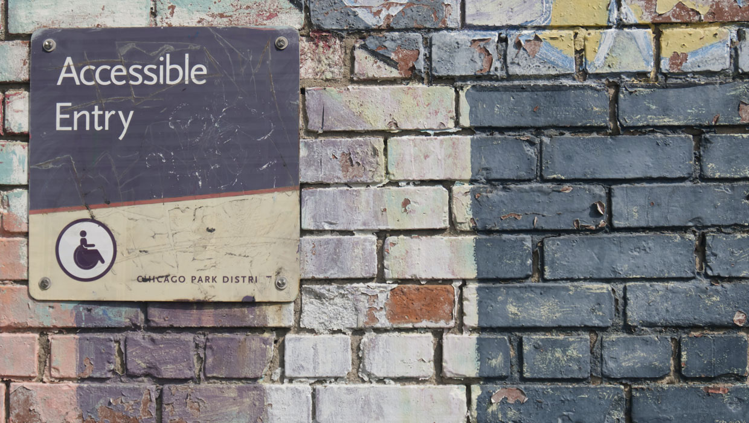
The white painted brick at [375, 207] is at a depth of 0.865 m.
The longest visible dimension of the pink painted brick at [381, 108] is 0.201 m.
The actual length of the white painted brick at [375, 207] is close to 0.195 m.
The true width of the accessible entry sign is 0.376 m.
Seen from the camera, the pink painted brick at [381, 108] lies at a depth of 0.872 m.
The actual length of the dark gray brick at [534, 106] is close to 0.200 m.
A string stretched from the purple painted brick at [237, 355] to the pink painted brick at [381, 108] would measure 0.390 m.
